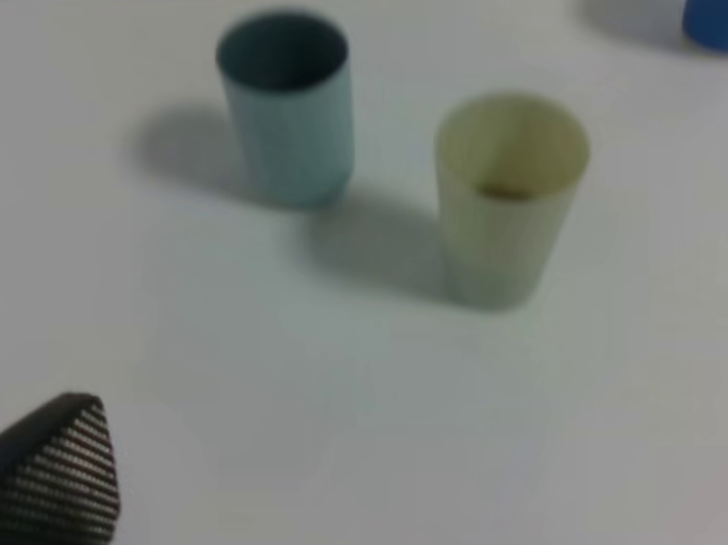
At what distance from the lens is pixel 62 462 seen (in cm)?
10.9

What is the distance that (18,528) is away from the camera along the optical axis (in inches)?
3.91

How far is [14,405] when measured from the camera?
0.384m

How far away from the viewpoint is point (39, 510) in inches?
4.09

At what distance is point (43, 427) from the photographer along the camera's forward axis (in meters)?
0.109

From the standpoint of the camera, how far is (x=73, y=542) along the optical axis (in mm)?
113

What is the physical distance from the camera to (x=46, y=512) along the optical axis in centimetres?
10.6
